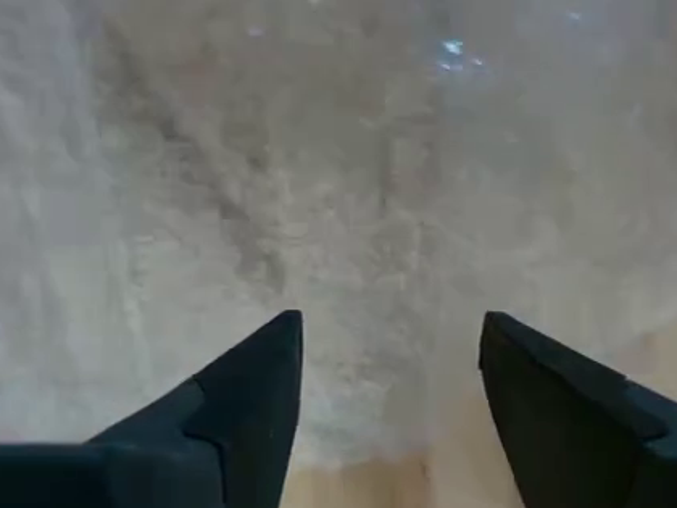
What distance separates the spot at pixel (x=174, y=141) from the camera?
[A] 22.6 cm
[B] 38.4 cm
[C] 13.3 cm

[C]

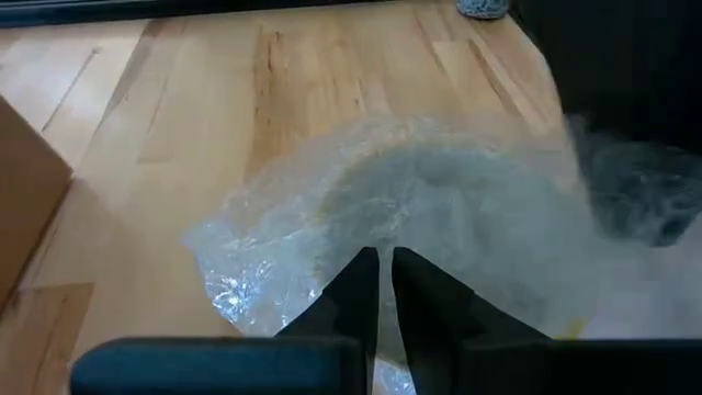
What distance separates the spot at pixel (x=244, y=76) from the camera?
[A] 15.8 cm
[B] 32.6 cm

[B]

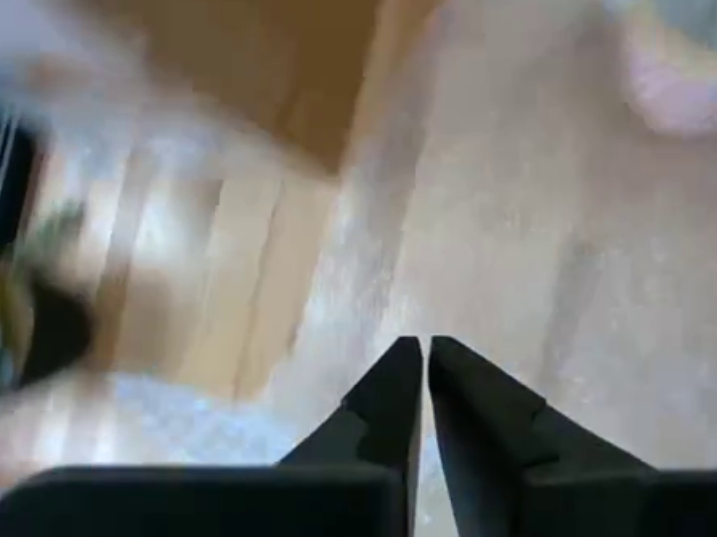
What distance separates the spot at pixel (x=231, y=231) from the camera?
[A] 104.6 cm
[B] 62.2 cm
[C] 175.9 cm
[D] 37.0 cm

[D]

